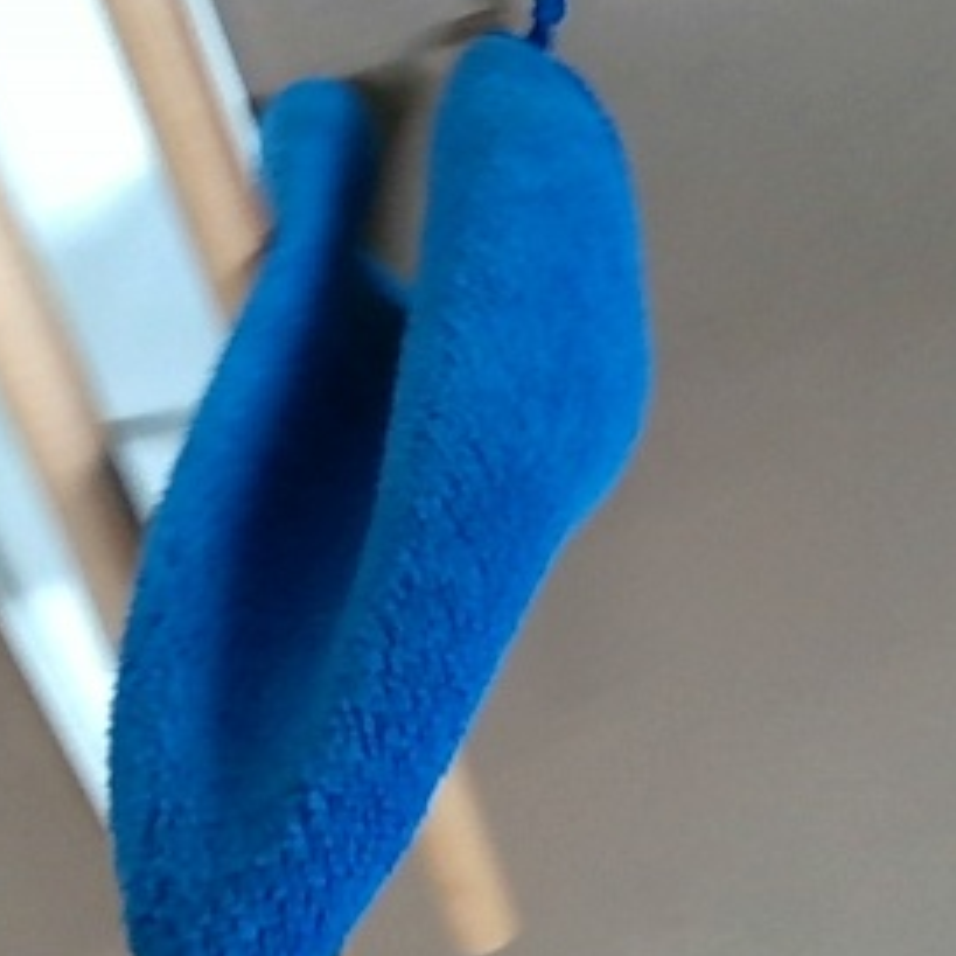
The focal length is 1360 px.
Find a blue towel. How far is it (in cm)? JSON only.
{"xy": [393, 456], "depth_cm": 16.1}
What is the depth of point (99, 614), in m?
0.232
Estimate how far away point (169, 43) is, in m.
0.220
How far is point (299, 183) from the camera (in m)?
0.241
